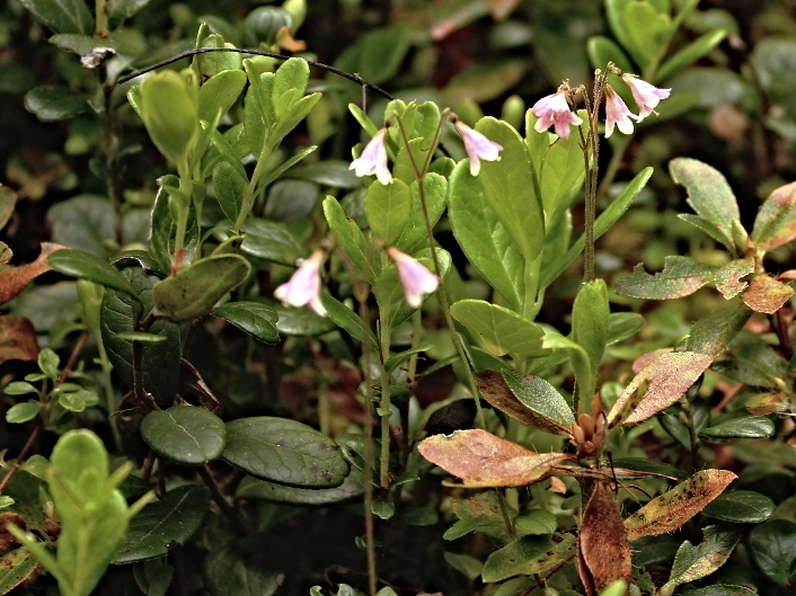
Input: How far from the camera would you say the brown dried leaf seen at [488, 459] is? [cm] Format: JSON
Output: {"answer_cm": 26.1}
Input: Before I do anything, I need to know how wide the brown dried leaf seen at [488, 459] is. [cm] Format: JSON
Output: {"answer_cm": 0.9}
Input: If I'm looking through this camera, how far away is the twinflower blossom seen at [304, 285]? [cm] Format: JSON
Output: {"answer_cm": 24.5}
